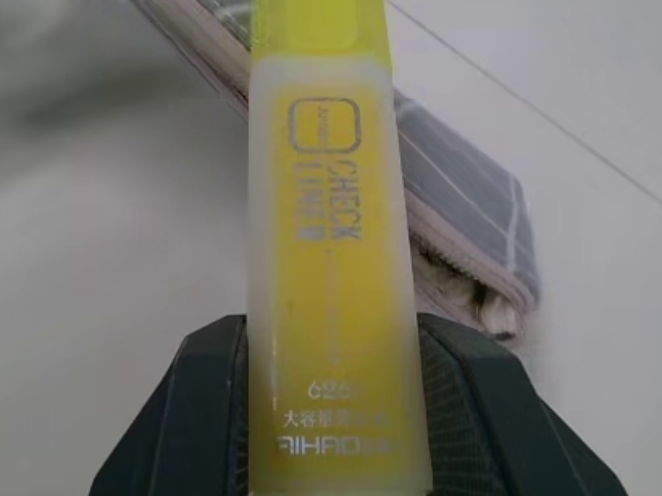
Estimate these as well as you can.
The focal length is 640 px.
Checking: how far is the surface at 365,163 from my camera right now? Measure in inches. 4.1 in
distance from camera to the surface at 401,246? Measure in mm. 98 mm
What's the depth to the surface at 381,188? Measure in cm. 10.2 cm
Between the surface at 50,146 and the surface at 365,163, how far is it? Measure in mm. 124 mm
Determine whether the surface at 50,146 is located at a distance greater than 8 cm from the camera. yes
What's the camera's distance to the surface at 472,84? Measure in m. 0.279 m
